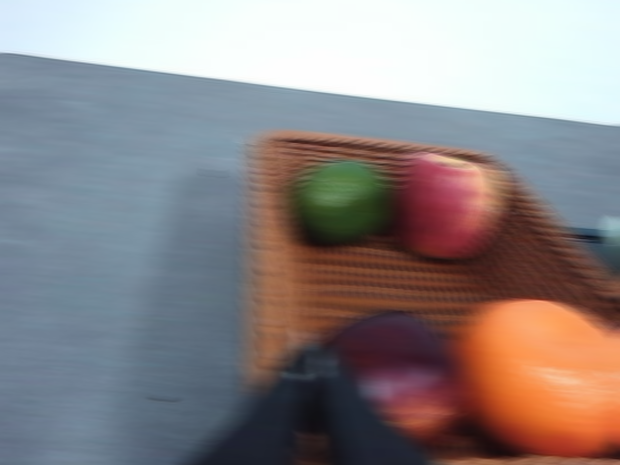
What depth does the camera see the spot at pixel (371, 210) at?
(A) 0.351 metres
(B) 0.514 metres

(A)

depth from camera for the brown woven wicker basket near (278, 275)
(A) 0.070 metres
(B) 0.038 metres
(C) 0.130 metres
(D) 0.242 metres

(D)

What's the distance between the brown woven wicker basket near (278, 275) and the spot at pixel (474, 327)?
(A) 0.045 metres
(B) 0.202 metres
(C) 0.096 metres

(C)

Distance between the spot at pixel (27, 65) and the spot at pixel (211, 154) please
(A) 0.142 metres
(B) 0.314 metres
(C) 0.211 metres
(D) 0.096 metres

(B)

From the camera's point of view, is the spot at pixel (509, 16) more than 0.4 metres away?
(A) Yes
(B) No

(A)

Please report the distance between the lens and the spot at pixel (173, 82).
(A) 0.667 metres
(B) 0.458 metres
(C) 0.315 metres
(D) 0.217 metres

(A)

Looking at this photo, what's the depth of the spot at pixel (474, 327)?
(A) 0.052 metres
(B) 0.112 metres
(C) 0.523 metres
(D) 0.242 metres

(D)

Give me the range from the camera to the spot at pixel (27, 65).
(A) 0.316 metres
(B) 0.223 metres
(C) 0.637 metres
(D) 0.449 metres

(C)

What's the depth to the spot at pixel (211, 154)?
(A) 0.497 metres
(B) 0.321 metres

(A)

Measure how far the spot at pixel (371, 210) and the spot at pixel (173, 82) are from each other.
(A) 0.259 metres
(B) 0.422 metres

(B)

